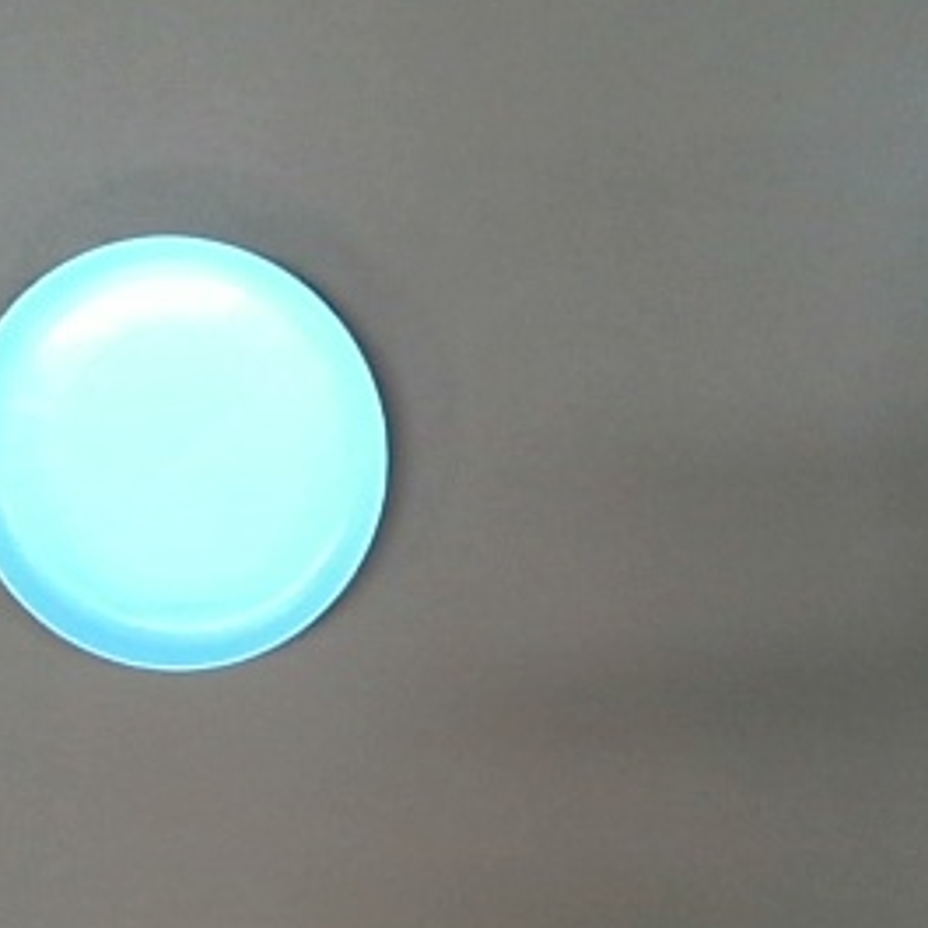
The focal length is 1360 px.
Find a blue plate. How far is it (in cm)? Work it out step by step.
Pixel: (173, 456)
Opposite edges: (175, 236), (175, 670)
Size in pixels = 670 - 236 = 434 px
Physical size: about 18.5 cm
Distance = focal length * physical size / size in pixels = 1360 * 18.5 / 434 = 58.0 cm
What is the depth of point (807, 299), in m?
0.567
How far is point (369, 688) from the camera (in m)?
0.615
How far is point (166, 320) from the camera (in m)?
0.577
